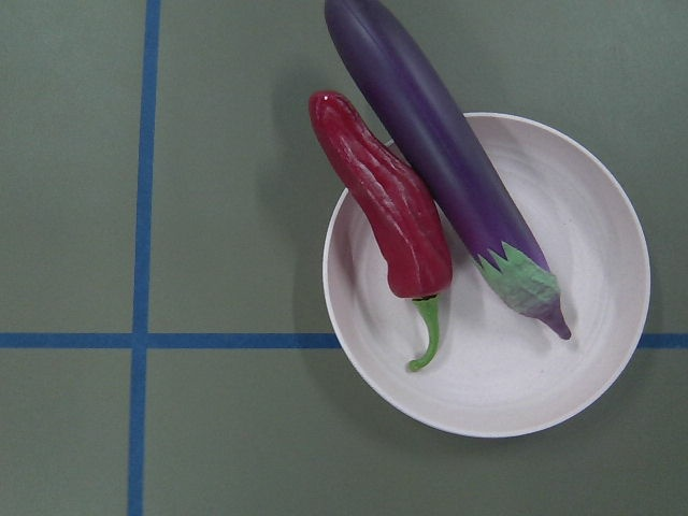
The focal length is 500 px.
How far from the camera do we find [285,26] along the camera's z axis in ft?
1.169

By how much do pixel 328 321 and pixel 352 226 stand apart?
0.066 meters

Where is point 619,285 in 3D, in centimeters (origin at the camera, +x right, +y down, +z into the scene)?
(18.1, 1.7, 32.7)

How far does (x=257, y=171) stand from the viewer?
346 millimetres

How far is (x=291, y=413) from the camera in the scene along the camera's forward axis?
1.084ft

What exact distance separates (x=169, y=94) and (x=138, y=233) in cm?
10.1

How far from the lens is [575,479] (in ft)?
1.058

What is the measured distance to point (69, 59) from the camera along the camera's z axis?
356mm

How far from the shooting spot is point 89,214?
13.60 inches

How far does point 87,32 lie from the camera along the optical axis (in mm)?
358

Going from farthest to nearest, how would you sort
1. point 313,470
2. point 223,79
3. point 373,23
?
point 223,79, point 313,470, point 373,23

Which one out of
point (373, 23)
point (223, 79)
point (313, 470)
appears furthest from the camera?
point (223, 79)

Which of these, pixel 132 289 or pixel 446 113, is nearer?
pixel 446 113

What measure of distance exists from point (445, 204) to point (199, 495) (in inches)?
9.65

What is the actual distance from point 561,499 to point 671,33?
329mm

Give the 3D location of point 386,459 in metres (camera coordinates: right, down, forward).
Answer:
(0.028, 0.130, 0.326)

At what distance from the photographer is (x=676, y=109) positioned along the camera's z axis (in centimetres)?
34.5

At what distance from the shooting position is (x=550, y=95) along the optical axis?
348 mm

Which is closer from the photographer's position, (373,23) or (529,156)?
(373,23)

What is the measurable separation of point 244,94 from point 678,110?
0.303 metres

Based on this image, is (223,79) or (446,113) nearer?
(446,113)

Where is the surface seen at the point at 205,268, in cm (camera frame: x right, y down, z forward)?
(-9.4, 0.5, 34.0)

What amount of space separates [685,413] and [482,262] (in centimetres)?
17.1
